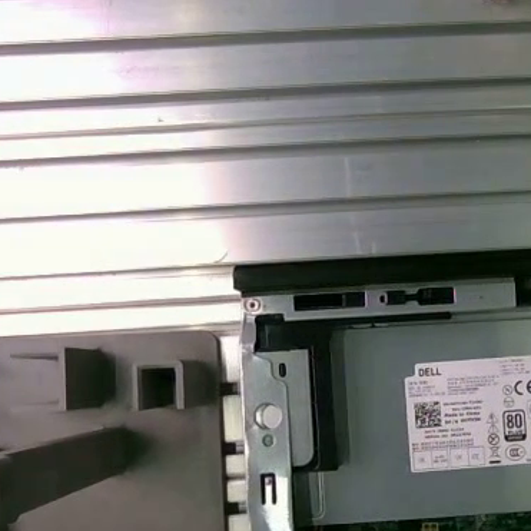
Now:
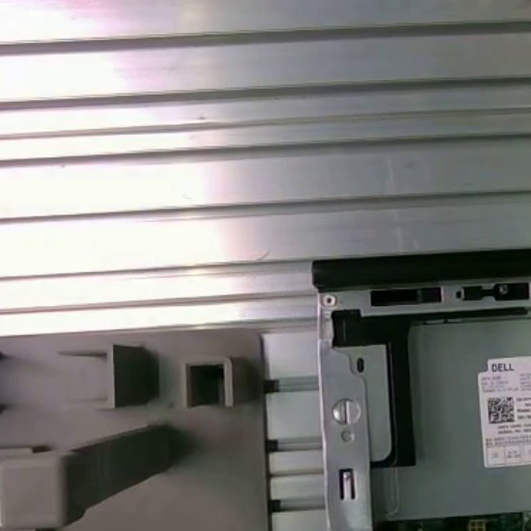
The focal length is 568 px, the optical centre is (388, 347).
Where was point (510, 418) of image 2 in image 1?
[437, 423]
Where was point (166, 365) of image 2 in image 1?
[122, 368]
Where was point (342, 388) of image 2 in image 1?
[264, 393]
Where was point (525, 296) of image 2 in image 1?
[450, 301]
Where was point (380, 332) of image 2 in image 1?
[302, 337]
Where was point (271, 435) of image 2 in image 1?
[228, 438]
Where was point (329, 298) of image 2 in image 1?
[253, 302]
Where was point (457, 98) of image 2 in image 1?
[415, 100]
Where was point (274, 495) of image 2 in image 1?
[230, 498]
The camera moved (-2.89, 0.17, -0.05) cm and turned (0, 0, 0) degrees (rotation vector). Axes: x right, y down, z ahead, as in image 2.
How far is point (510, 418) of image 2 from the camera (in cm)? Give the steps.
Same point in image 1: (437, 423)
Lens distortion: small
With the camera's turn undone = (437, 423) rotated by (0, 0, 0) degrees = (437, 423)
Parallax in x = 437 - 510 = -73 px
Pixels from centre = 437 - 388 = 49 px
Depth = (focal length * move right - pixels from centre * move ahead) / parallax = (568 * (-2.89) - 49 * (-0.05)) / (-73) = (-1641.52 - (-2.45)) / (-73) = -1639.07 / (-73) = 22.5 cm
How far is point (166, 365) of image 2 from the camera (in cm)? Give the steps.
Same point in image 1: (122, 368)
Lens distortion: small
With the camera's turn undone = (122, 368) rotated by (0, 0, 0) degrees = (122, 368)
Parallax in x = 122 - 166 = -44 px
Pixels from centre = 122 - 388 = -266 px
Depth = (focal length * move right - pixels from centre * move ahead) / parallax = (568 * (-2.89) - (-266) * (-0.05)) / (-44) = (-1641.52 - 13.3) / (-44) = -1654.82 / (-44) = 37.6 cm
